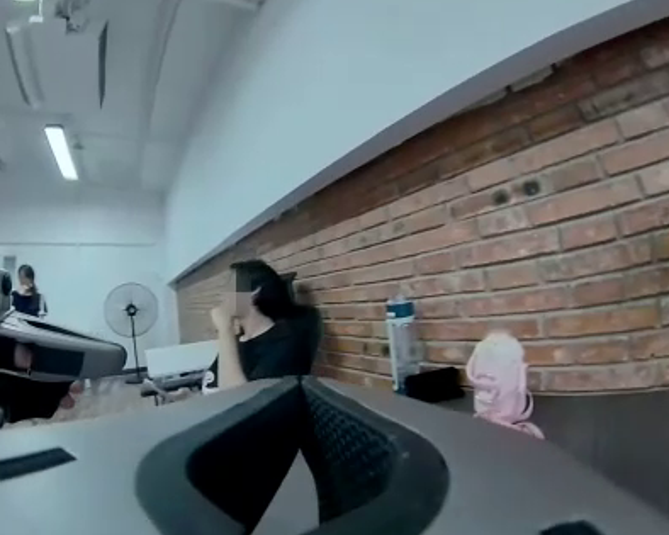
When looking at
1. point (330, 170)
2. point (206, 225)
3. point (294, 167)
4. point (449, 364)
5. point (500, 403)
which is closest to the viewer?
point (500, 403)

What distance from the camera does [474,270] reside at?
583 mm

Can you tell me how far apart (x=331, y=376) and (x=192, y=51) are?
249.3cm

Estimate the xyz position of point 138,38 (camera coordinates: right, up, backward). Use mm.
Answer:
(-1491, 1799, -1222)

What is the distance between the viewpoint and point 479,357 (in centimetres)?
45.1

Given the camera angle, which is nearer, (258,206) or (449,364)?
(449,364)

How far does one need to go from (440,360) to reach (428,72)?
0.702 m

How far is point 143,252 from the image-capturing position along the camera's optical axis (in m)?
3.135

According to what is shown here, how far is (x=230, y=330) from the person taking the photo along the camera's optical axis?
0.727 meters

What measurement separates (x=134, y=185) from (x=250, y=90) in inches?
131.28

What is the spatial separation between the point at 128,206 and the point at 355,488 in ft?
14.330

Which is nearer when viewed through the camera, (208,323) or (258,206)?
(258,206)

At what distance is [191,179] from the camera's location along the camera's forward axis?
6.775 feet

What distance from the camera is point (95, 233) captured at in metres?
2.699

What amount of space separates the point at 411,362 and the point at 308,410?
1.978 ft

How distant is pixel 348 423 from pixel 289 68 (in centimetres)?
117.8

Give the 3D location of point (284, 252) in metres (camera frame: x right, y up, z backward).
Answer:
(-0.234, 0.070, -1.180)

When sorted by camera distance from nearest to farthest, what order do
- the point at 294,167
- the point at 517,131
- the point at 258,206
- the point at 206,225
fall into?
the point at 517,131
the point at 294,167
the point at 258,206
the point at 206,225

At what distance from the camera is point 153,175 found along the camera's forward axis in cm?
304.8

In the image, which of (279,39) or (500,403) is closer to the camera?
(500,403)

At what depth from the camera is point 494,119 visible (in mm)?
509

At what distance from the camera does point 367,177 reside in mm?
802

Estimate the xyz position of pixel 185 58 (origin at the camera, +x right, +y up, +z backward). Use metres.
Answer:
(-1.193, 1.734, -1.530)
